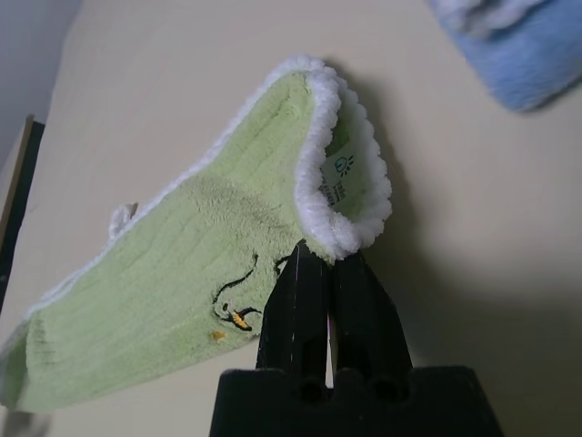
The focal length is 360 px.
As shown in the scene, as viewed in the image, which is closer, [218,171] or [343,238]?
[343,238]

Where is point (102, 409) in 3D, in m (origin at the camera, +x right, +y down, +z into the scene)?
(-0.123, 0.126, 0.237)

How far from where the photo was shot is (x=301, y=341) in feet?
0.262

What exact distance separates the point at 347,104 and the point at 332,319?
0.089 metres

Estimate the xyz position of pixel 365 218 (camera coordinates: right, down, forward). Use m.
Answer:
(0.026, 0.000, 0.123)

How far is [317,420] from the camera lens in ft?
0.195

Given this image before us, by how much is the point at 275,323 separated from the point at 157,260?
14.8 cm

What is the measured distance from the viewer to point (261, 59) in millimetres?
213

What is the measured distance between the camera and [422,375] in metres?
0.064

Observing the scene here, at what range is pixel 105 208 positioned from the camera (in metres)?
0.336

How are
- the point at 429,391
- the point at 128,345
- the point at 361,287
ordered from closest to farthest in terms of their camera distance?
1. the point at 429,391
2. the point at 361,287
3. the point at 128,345

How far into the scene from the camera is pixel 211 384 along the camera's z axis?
17.4 centimetres

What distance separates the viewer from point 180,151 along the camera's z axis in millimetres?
254

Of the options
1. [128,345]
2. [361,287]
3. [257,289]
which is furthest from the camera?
[128,345]

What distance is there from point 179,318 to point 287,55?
154mm

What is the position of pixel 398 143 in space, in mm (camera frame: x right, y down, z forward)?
(43, -29, 139)

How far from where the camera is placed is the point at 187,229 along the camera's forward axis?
200 millimetres

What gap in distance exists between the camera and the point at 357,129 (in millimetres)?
137

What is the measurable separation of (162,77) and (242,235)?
0.730 ft

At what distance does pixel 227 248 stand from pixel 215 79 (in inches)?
5.30

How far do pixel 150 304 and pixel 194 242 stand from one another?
0.050m
